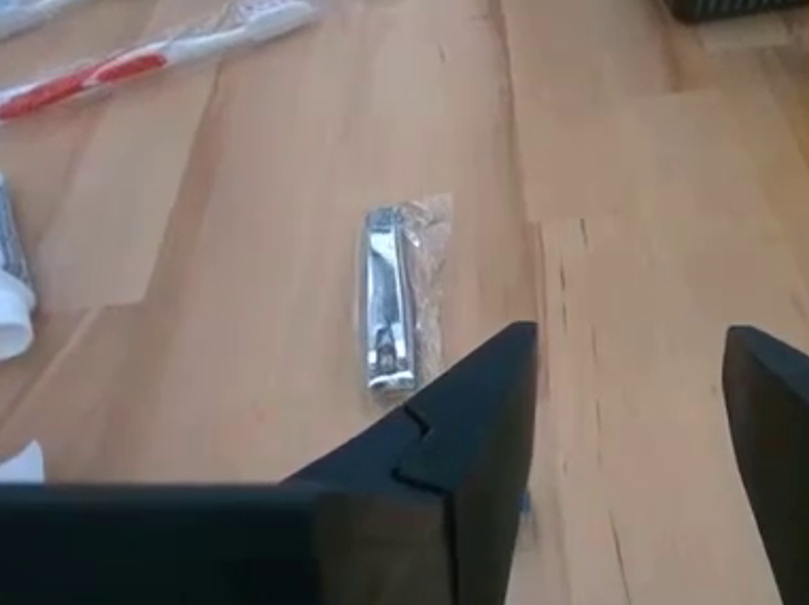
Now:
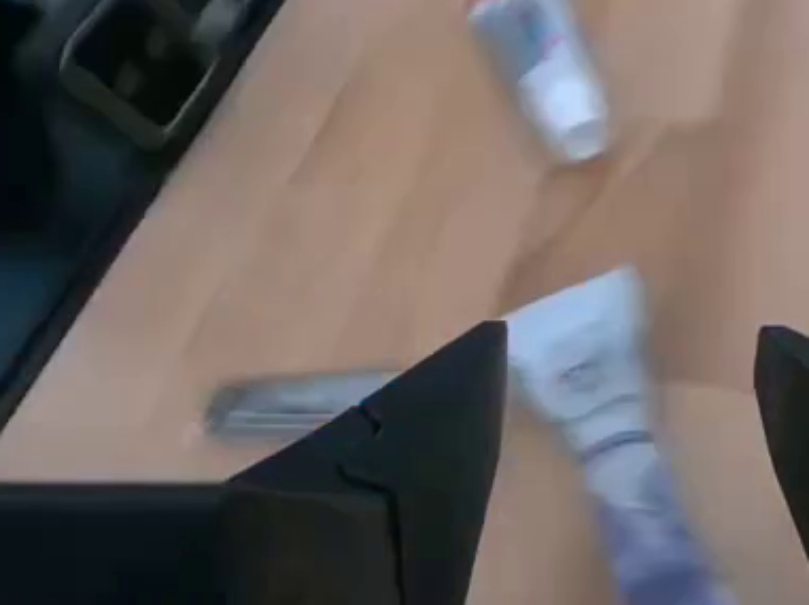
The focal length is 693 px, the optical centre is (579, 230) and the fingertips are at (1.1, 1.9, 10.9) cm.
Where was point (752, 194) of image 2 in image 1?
[173, 351]
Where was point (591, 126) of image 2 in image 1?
[13, 326]
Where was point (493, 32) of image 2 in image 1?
out of view
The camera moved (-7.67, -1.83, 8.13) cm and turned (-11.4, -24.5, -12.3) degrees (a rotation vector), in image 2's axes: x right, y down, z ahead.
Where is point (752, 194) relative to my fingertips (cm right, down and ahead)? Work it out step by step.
In image 1: (173, 351)
Lens distortion: small
With the camera's turn undone = (173, 351) rotated by (11.4, 24.5, 12.3) degrees = (508, 157)
Disparity in x = 508 - 752 = -244 px
Pixels from centre = 508 - 579 = -71 px
Depth = (focal length * move right - pixels from centre * move ahead) / disparity = (693 * (-7.67) - (-71) * 8.13) / (-244) = (-5315.31 - (-577.23)) / (-244) = -4738.08 / (-244) = 19.4 cm
Right of the camera = (x - centre x) * depth / focal length = (752 - 579) * 19.4 / 693 = 4.8 cm
Down from the camera = (y - centre y) * depth / focal length = (194 - 230) * 19.4 / 693 = -1.0 cm
From the fingertips = (right, down, depth) - fingertips = (4.8, -1.0, 19.4) - (1.1, 1.9, 10.9) = (3.7, -2.9, 8.5) cm
Is that point where the fingertips would close? no
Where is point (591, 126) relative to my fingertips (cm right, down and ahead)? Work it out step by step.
In image 1: (13, 326)
Lens distortion: small
With the camera's turn undone = (13, 326) rotated by (11.4, 24.5, 12.3) degrees = (401, 110)
Disparity in x = 401 - 591 = -190 px
Pixels from centre = 401 - 579 = -178 px
Depth = (focal length * move right - pixels from centre * move ahead) / disparity = (693 * (-7.67) - (-178) * 8.13) / (-190) = (-5315.31 - (-1447.14)) / (-190) = -3868.17 / (-190) = 20.4 cm
Right of the camera = (x - centre x) * depth / focal length = (591 - 579) * 20.4 / 693 = 0.4 cm
Down from the camera = (y - centre y) * depth / focal length = (126 - 230) * 20.4 / 693 = -3.1 cm
From the fingertips = (right, down, depth) - fingertips = (0.4, -3.1, 20.4) - (1.1, 1.9, 10.9) = (-0.7, -5.0, 9.5) cm
Is that point where the fingertips would close? no
